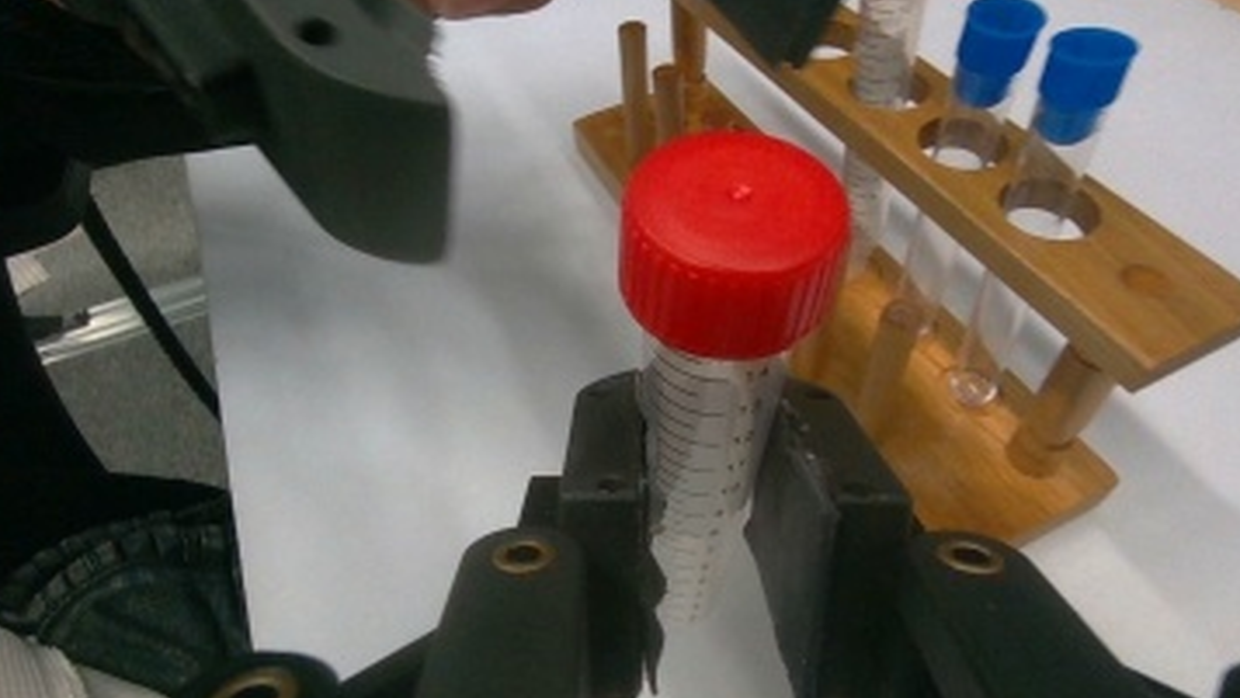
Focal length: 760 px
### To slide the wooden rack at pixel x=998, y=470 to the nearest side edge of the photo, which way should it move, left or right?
Right.

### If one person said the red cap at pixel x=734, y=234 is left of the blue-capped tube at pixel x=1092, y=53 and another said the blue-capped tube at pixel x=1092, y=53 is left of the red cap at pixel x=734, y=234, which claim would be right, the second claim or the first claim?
The first claim.

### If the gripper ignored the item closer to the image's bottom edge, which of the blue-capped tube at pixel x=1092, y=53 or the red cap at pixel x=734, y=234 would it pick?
The blue-capped tube.

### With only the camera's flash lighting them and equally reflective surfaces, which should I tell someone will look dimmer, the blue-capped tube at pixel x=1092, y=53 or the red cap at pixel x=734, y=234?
The blue-capped tube.

